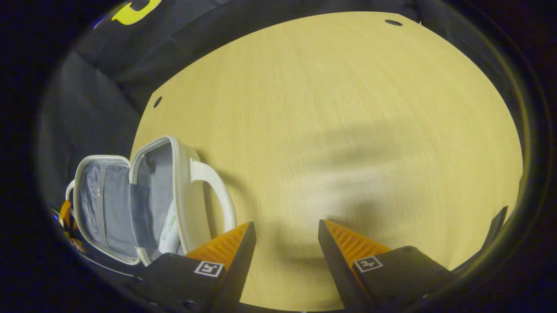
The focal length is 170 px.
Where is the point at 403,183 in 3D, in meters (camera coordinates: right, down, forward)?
(0.137, 0.034, 0.142)

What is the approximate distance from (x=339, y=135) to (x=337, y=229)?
0.403 ft

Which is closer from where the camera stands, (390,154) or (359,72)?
(390,154)

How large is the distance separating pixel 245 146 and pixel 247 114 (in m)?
0.07

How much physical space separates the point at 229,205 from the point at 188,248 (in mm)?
90

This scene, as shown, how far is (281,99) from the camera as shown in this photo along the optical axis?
24.2 centimetres

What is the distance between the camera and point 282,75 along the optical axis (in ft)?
0.85

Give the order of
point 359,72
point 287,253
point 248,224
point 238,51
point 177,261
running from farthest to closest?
point 238,51, point 359,72, point 287,253, point 248,224, point 177,261

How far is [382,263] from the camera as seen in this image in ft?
0.19

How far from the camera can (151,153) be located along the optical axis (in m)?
0.25

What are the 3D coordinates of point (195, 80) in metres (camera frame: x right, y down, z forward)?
(-0.243, -0.248, 0.387)

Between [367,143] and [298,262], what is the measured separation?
18.2cm

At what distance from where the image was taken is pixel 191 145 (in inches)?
11.57

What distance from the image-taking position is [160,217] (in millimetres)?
262

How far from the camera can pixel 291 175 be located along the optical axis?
7.79 inches

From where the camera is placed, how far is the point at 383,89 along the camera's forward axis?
7.16 inches

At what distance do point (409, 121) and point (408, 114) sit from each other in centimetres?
1.3

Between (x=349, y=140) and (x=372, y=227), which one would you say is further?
(x=349, y=140)

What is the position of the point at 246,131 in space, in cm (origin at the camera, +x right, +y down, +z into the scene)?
(-5.0, -4.4, 24.8)

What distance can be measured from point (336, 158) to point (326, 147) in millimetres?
20

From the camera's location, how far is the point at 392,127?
164 mm

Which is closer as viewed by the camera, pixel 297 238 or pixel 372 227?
pixel 372 227

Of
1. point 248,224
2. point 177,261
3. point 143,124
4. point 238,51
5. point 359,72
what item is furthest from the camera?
point 143,124
